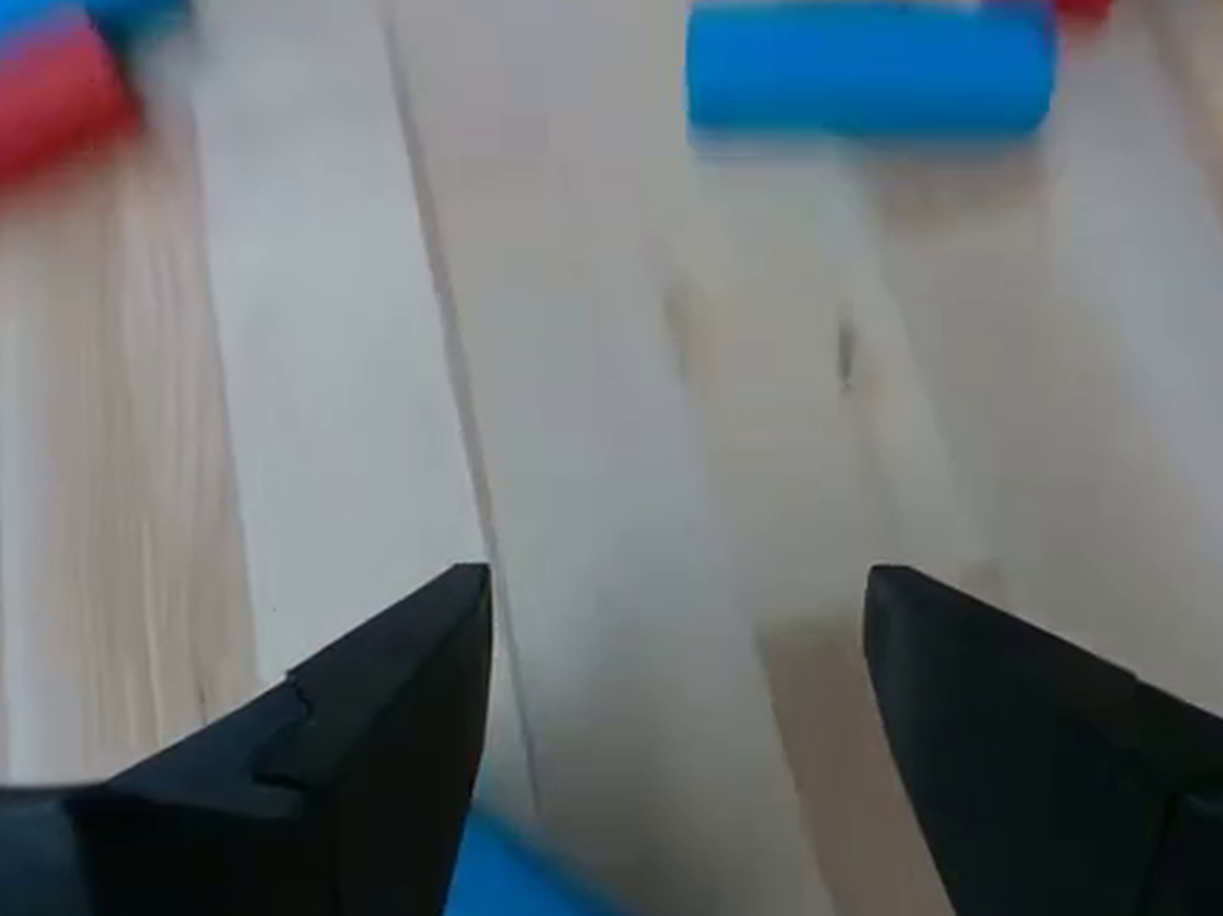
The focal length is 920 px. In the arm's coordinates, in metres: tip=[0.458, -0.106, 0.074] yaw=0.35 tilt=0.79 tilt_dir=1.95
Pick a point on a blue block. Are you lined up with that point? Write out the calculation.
Blue block: pixel (866, 61)
Spot straight below the gripper: (673, 699)
Gap right in the picture ≈ 0.043 m
Gap up in the picture ≈ 0.123 m
Picture right, in the arm's axes = (cos(yaw), sin(yaw)) = (cos(0.35), sin(0.35)) = (0.939, 0.343)
Picture up, in the arm's axes = (-sin(yaw), cos(yaw)) = (-0.343, 0.939)
Move = gap right * picture right + gap up * picture up = 0.043 * (0.939, 0.343) + 0.123 * (-0.343, 0.939) = (-0.002, 0.130) m
Target = tip + move = (0.458, -0.106) + (-0.002, 0.130) = (0.456, 0.024) m
Length of the move = sqrt((-0.002)^2 + 0.130^2) = 0.130 m
Lined up (within 0.02 m)? 0.130 >= 0.02, so no
